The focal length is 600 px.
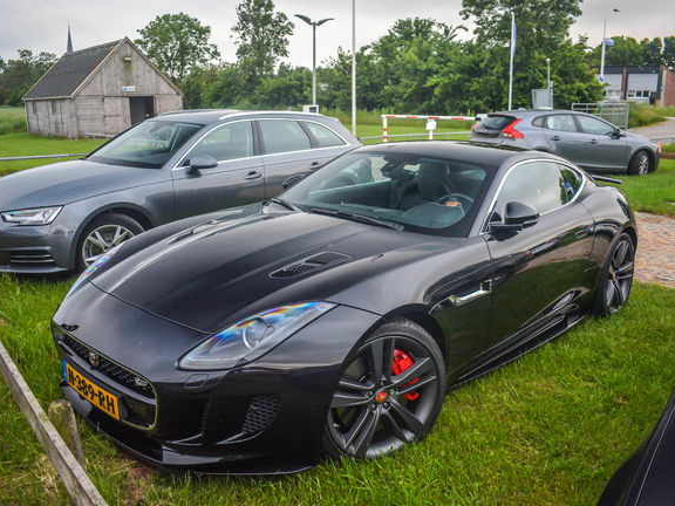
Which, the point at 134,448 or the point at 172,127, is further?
the point at 172,127

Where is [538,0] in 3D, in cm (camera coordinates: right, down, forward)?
(1491, -1873, 4408)

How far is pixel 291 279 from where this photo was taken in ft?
9.26

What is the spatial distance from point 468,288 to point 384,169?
1.25 metres

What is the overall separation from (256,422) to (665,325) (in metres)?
3.54

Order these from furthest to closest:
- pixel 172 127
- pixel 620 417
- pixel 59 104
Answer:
pixel 59 104
pixel 172 127
pixel 620 417

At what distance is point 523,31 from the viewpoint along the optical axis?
4297 centimetres

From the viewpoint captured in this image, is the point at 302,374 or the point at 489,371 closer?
the point at 302,374

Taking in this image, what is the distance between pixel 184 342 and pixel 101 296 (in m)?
0.77

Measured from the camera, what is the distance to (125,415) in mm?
2546

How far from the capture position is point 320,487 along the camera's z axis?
2.58 meters

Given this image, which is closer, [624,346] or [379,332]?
[379,332]

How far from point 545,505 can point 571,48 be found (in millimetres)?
43630

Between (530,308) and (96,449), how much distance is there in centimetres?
257

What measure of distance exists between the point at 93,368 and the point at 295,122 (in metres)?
4.86

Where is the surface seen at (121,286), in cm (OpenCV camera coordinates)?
(-110, 17, 306)

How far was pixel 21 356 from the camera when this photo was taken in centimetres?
385

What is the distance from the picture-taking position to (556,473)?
2.78 metres

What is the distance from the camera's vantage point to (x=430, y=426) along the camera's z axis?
2982 millimetres

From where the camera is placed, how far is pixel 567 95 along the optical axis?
125 ft

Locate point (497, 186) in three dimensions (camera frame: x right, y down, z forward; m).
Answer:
(1.00, -0.41, 3.71)

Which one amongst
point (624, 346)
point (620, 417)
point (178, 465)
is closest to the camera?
point (178, 465)

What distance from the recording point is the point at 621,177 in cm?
1309
